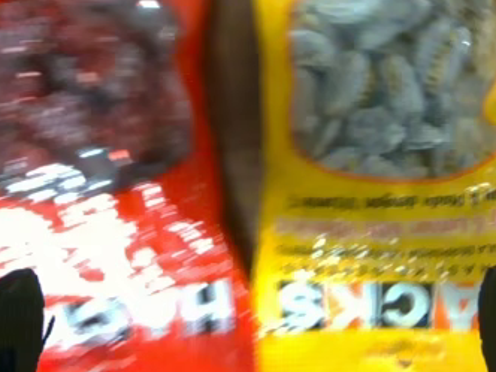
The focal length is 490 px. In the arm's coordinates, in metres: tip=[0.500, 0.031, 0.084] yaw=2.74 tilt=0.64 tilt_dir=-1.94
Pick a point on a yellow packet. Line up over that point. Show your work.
Yellow packet: at (402, 206)
Going straight down, the gripper lands at: (258, 274)
Gap right in the image ≈ 0.048 m
Gap up in the image ≈ 0.023 m
Image right, in the arm's axes = (cos(yaw), sin(yaw)) = (cos(2.74), sin(2.74)) = (-0.920, 0.391)
Image up, in the arm's axes = (-sin(yaw), cos(yaw)) = (-0.391, -0.920)
Move = gap right · image right + gap up · image up = 0.048 · (-0.920, 0.391) + 0.023 · (-0.391, -0.920) = (-0.053, -0.002) m
Goal = tip + move = (0.500, 0.031) + (-0.053, -0.002) = (0.447, 0.029) m
Distance to move = √((-0.053)² + (-0.002)²) = 0.053 m
Lined up before the move (within 0.02 m)? 0.053 ≥ 0.02, so no
